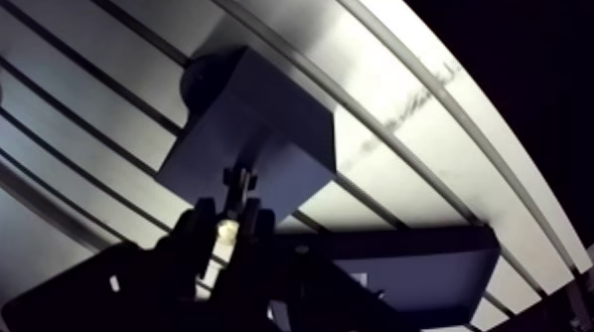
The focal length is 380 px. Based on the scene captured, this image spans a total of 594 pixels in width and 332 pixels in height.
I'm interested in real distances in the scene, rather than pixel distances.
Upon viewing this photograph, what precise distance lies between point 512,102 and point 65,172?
1.26 meters

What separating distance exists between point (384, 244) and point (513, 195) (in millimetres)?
121

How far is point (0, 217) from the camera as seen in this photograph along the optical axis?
1.092 feet

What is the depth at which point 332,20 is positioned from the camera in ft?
0.72

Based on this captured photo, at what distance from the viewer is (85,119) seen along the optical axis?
0.27 metres

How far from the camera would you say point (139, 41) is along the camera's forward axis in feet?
0.77

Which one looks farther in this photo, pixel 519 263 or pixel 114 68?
pixel 519 263

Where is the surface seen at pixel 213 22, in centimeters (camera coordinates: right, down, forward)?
(-5.3, -9.1, 22.5)

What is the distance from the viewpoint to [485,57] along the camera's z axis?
1.04 m

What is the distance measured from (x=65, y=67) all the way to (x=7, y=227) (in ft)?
0.77

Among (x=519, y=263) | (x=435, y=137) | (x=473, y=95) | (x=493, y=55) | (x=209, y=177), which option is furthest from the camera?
(x=493, y=55)

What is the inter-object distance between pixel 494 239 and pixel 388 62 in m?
0.18

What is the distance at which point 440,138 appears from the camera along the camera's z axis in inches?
10.40

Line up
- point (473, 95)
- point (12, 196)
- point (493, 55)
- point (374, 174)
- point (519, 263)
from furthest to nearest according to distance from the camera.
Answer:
point (493, 55)
point (519, 263)
point (12, 196)
point (374, 174)
point (473, 95)

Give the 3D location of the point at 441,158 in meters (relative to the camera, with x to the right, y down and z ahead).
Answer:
(0.109, -0.006, 0.274)

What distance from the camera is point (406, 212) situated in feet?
1.00

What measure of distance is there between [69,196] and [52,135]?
0.07m

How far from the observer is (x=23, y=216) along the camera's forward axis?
32.7 centimetres

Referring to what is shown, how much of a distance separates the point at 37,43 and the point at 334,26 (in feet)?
0.73

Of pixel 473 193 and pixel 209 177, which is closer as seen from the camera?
pixel 209 177

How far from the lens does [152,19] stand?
0.732 ft

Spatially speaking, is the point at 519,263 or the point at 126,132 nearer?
the point at 126,132

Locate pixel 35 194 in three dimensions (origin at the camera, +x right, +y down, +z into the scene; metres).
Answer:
(-0.269, 0.027, 0.323)
